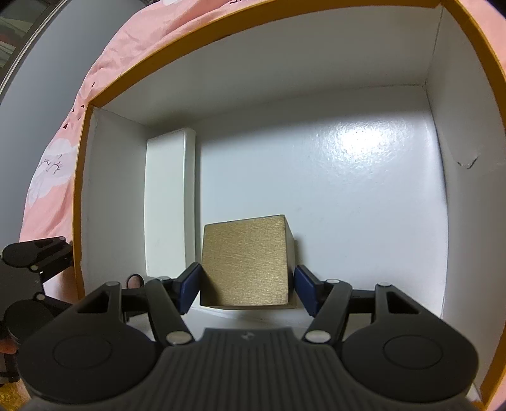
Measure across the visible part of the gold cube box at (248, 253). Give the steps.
Real span ~ 5.3 cm
Endpoints: (248, 218), (248, 309)
Span in pixels = 309 - 218 = 91 px
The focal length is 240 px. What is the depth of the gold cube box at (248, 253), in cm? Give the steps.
Depth = focal length * real span / span in pixels = 240 * 5.3 / 91 = 14.0 cm
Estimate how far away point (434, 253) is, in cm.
14.2
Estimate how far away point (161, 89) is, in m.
0.175
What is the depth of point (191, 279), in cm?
12.0
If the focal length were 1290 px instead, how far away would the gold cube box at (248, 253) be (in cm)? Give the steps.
Depth = focal length * real span / span in pixels = 1290 * 5.3 / 91 = 75.1 cm
